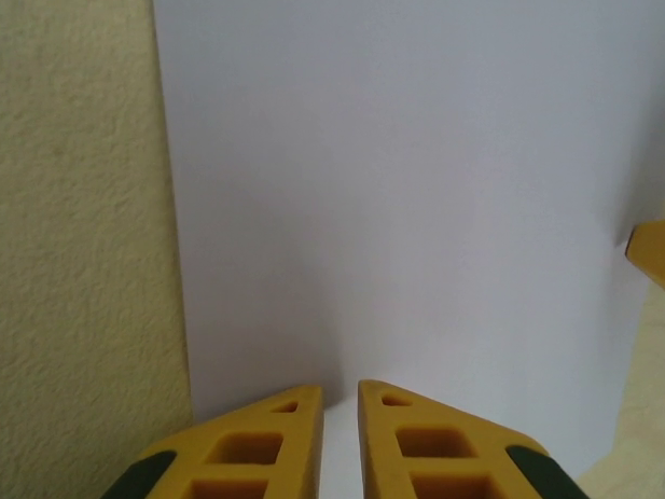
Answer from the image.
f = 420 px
(1) please estimate depth for the spot at column 315, row 55
Solution: 7.6 centimeters
(2) between the spot at column 594, row 168 and the spot at column 344, row 288 which is further from camera
Solution: The spot at column 594, row 168
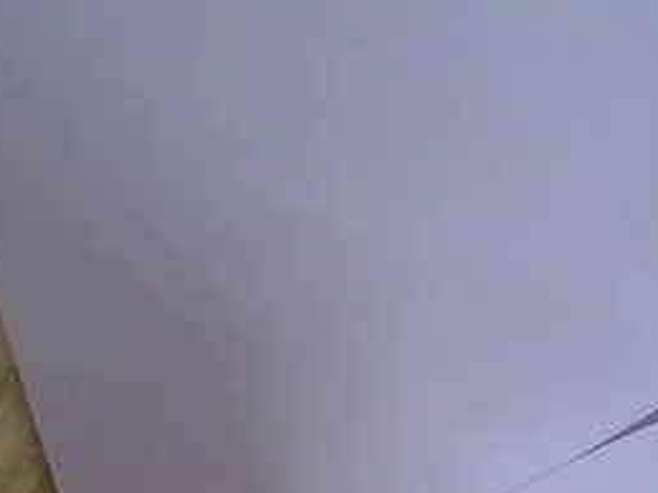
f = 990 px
(3) please estimate depth for the spot at column 79, row 228
Solution: 7.0 centimeters
(4) between the spot at column 325, row 362 and the spot at column 623, row 468 which is further from camera
Solution: The spot at column 623, row 468
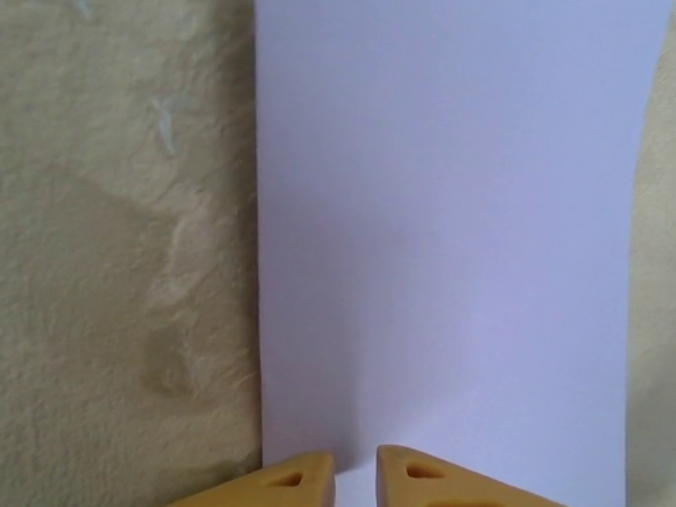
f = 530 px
(5) please estimate depth for the spot at column 174, row 117
Solution: 6.1 centimeters
(6) between the spot at column 84, row 285 and the spot at column 630, row 237 which is further from camera
Solution: The spot at column 630, row 237
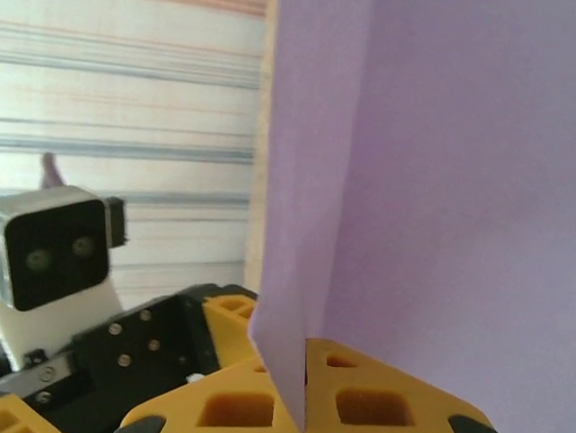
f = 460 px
(7) please estimate depth for the spot at column 170, row 9
Solution: 60.0 centimeters
(8) between the spot at column 6, row 212 and the spot at column 94, row 108 which is further from camera
Solution: The spot at column 94, row 108
